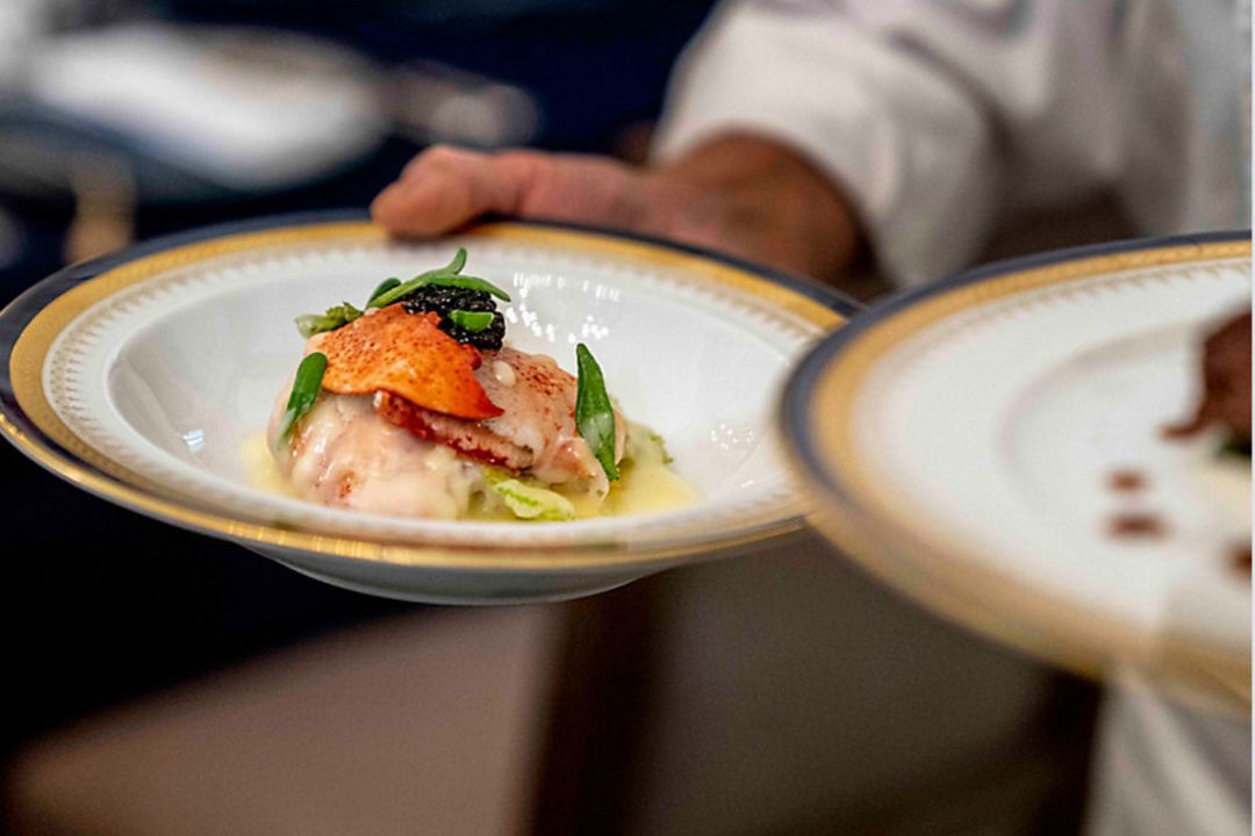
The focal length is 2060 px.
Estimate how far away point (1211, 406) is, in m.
0.395
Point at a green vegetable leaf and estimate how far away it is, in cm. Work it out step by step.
Position in the image: (437, 279)
Opposite edges: (372, 295), (509, 294)
Span in the image = √((509 - 372)² + (295 - 294)²) = 137 px
Actual span ≈ 3.6 cm
Distance = focal length × actual span / span in the image = 2060 × 3.6 / 137 = 54.1 cm
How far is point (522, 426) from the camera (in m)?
0.528
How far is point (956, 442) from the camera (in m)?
0.375
